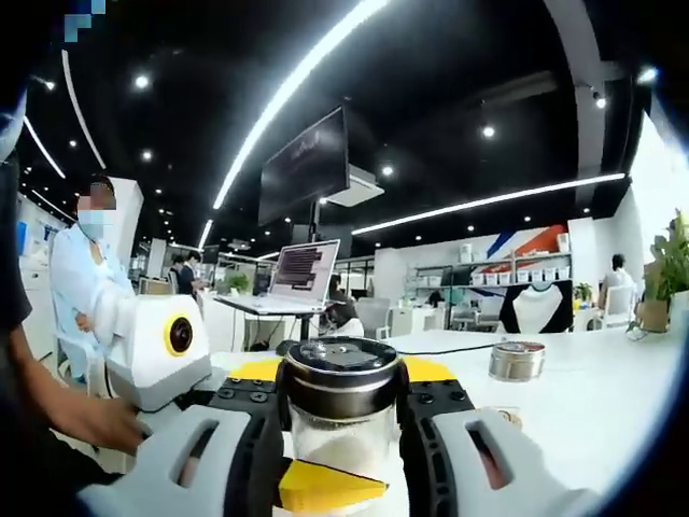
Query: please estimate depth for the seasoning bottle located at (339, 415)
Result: Its depth is about 0.078 m.
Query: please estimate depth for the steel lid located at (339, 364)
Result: Its depth is about 0.088 m.
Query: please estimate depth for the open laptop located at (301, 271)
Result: Its depth is about 0.854 m.
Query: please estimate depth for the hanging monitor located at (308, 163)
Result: Its depth is about 0.805 m.
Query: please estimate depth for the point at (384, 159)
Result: Its depth is about 3.207 m.
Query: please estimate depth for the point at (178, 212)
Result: Its depth is about 5.159 m.
